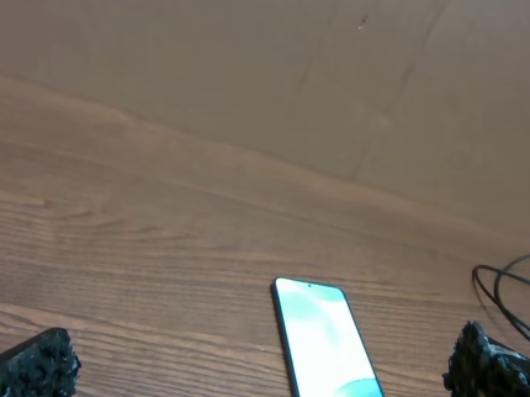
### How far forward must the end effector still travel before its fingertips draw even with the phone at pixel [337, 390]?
I'd say 13.6 cm.

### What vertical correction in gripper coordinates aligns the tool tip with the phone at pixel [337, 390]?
Shift 17.7 cm down.

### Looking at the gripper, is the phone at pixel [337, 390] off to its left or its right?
For the phone at pixel [337, 390], it's right.

